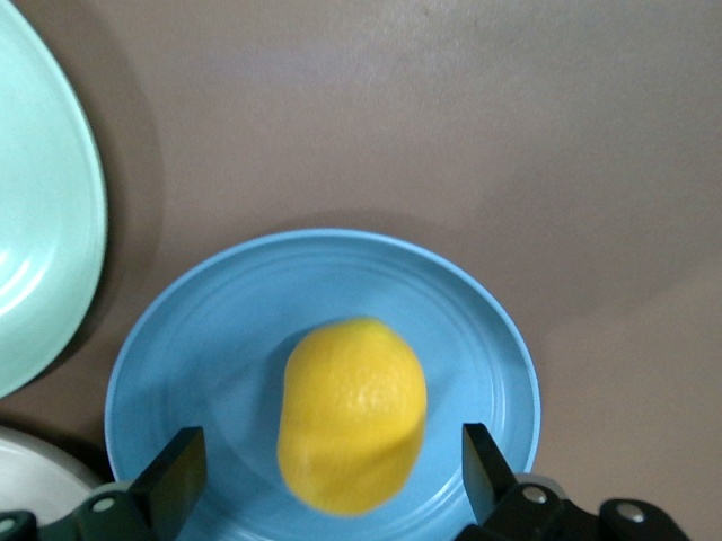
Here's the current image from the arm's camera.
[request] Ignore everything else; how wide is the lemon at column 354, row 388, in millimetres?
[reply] 62
